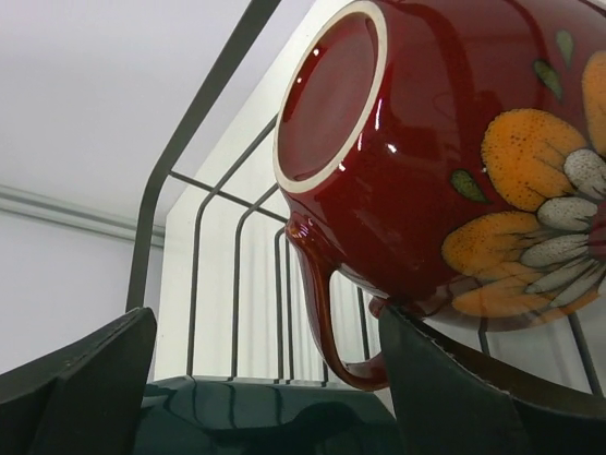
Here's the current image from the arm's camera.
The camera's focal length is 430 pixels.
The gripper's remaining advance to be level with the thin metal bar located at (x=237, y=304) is 12.2cm.
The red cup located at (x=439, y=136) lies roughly 8.1cm from the fingertips.
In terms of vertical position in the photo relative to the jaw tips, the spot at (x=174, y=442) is further down.
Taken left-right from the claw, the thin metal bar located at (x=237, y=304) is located 2.4cm to the left.
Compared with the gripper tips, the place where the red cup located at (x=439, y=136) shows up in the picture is higher.
